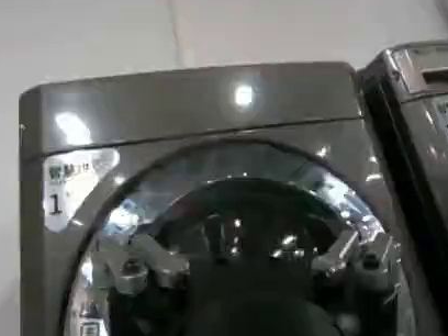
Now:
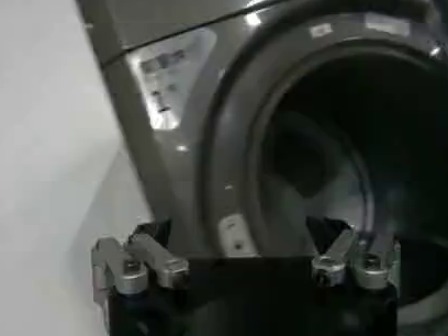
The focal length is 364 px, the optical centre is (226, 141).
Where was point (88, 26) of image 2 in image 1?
[21, 127]
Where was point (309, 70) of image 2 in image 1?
[194, 201]
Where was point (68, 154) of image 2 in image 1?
hidden
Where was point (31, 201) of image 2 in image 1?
out of view
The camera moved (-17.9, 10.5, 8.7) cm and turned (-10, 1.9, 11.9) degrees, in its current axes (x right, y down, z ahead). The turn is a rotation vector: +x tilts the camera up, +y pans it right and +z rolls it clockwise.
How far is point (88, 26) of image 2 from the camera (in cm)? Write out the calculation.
Match in image 1: (21, 127)
Lens distortion: small
Corrected for the turn = (21, 127) rotated by (10, -1.9, -11.9) degrees = (-3, 108)
Disparity in x = -3 - 88 = -91 px
Pixels from centre = -3 - 226 = -229 px
Depth = (focal length × move right - pixels from centre × move ahead) / disparity = (364 × (-17.9) - (-229) × 8.7) / (-91) = (-6515.6 - (-1992.3)) / (-91) = -4523.3 / (-91) = 49.7 cm
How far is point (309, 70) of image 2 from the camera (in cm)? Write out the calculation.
Match in image 1: (194, 201)
Lens distortion: small
Corrected for the turn = (194, 201) rotated by (10, -1.9, -11.9) degrees = (189, 144)
Disparity in x = 189 - 309 = -120 px
Pixels from centre = 189 - 226 = -37 px
Depth = (focal length × move right - pixels from centre × move ahead) / disparity = (364 × (-17.9) - (-37) × 8.7) / (-120) = (-6515.6 - (-321.9)) / (-120) = -6193.7 / (-120) = 51.6 cm
